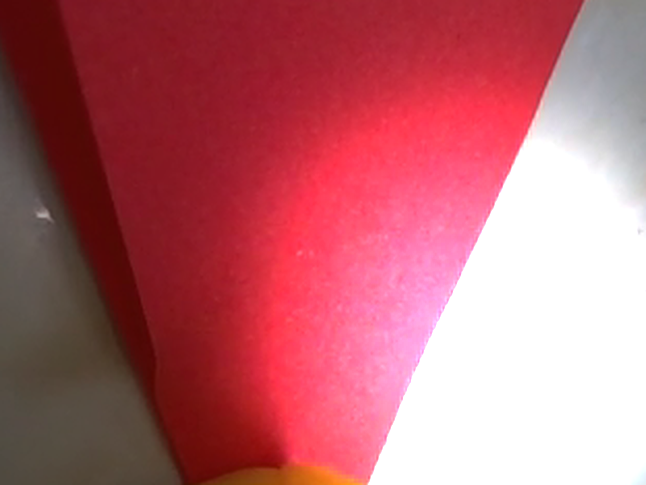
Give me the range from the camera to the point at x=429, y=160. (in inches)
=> 3.6 in, roughly.
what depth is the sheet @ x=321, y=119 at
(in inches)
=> I'd estimate 3.1 in.
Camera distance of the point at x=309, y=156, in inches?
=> That's 3.1 in.
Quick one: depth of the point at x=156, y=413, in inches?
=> I'd estimate 3.1 in.
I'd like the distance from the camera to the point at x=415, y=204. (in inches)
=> Looks like 3.6 in.
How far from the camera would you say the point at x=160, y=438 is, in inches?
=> Somewhere near 3.2 in.
